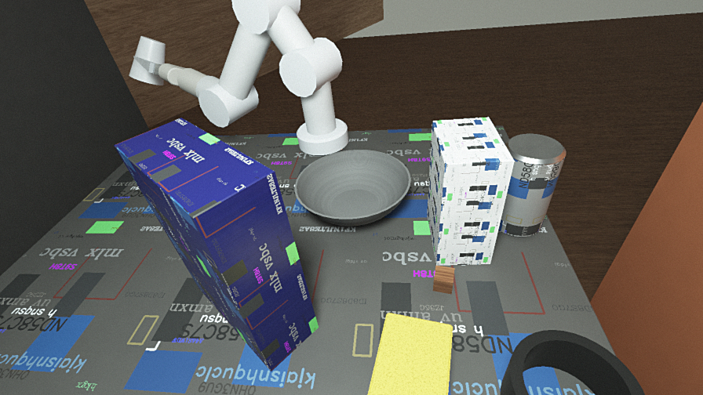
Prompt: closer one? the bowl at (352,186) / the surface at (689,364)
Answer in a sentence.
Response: It's the bowl at (352,186).

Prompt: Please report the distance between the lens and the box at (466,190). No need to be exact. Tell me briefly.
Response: Depth: 362 mm.

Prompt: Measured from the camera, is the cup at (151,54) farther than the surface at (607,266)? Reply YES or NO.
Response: NO

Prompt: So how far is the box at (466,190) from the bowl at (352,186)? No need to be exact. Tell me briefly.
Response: Around 243 mm.

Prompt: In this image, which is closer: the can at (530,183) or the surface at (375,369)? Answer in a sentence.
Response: The surface at (375,369) sits closer.

